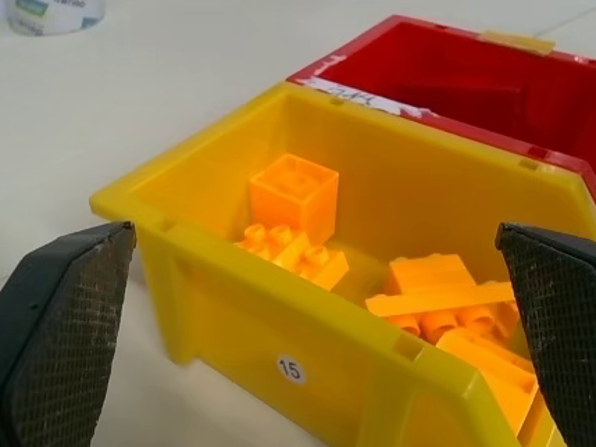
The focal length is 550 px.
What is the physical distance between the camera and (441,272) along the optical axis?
226 millimetres

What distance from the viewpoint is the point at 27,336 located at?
6.1 centimetres

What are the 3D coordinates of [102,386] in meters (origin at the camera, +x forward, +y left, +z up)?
(0.082, 0.030, -0.025)

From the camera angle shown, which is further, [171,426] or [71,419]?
[171,426]

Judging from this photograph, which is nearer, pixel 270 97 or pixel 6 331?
pixel 6 331

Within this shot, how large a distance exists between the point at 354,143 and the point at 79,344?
194 mm

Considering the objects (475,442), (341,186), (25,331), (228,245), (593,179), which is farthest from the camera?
(341,186)

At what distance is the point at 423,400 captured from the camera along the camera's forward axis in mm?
151

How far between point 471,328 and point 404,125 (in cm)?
8.8

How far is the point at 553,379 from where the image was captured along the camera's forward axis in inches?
3.44

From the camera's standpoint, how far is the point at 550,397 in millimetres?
88

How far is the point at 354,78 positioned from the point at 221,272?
176 millimetres

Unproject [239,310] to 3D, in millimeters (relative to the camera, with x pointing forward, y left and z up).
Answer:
(183, 19, -29)

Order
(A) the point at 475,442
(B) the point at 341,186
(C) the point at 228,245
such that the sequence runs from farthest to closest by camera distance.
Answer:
1. (B) the point at 341,186
2. (C) the point at 228,245
3. (A) the point at 475,442

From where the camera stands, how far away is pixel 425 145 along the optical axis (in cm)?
23.2

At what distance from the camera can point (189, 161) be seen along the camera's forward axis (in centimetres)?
22.0

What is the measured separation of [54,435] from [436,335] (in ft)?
0.545

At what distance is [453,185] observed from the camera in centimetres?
23.2

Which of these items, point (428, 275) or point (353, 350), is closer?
point (353, 350)

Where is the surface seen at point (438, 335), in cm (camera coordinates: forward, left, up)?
(21.0, -5.2, -4.1)

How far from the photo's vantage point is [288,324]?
6.72 inches

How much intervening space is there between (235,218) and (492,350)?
0.122 m

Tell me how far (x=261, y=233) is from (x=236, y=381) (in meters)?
0.062
